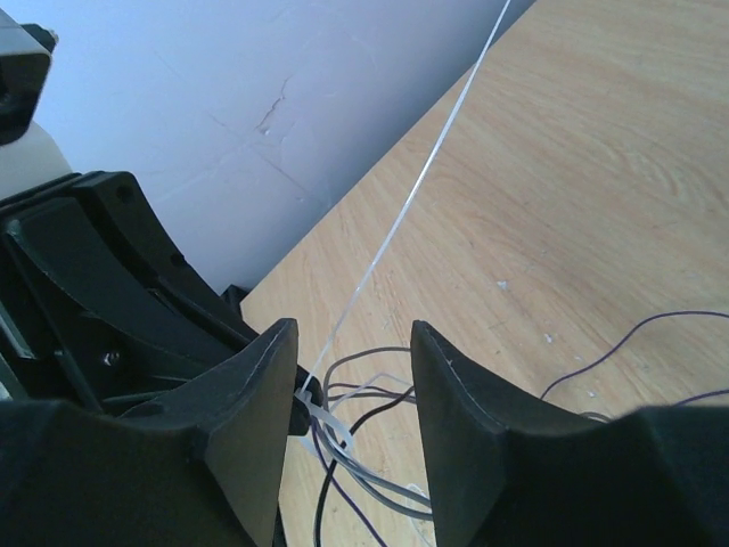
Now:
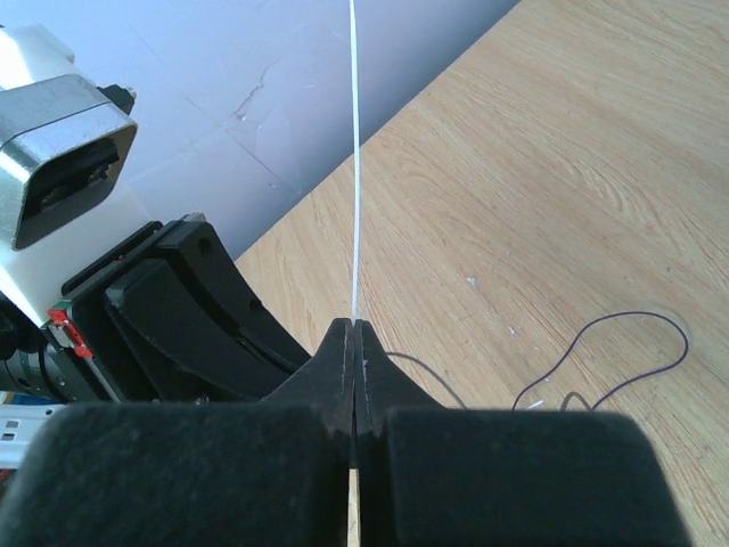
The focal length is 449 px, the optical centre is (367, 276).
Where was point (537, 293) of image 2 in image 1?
[577, 294]
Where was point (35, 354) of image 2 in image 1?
out of view
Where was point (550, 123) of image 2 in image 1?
[587, 107]
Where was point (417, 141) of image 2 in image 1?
[443, 142]
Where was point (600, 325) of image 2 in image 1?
[653, 327]
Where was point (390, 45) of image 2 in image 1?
[413, 46]
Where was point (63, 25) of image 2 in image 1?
[88, 51]
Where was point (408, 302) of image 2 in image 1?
[434, 311]
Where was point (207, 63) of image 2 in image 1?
[227, 78]
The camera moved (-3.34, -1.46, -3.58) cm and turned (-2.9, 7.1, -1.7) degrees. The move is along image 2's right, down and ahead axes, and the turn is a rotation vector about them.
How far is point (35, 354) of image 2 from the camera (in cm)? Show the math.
Same point in image 1: out of view, so can't triangulate
Depth by eye ≈ 17.6 cm
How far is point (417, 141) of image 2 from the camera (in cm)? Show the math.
Same point in image 1: (443, 142)
Lens distortion: small
With the camera's turn undone = (443, 142) rotated by (2.9, -7.1, 1.7) degrees = (392, 120)
Shift in x = 392 - 417 = -25 px
Pixels from centre = 392 - 367 = 25 px
Depth = (focal length × move right - pixels from centre × move ahead) / shift = (449 × (-3.34) - 25 × (-3.58)) / (-25) = (-1499.66 - (-89.5)) / (-25) = -1410.16 / (-25) = 56.4 cm
